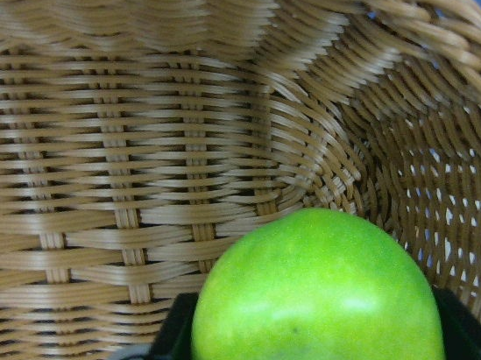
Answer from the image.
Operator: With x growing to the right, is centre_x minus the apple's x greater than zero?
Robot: no
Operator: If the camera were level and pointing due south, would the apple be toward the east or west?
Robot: west
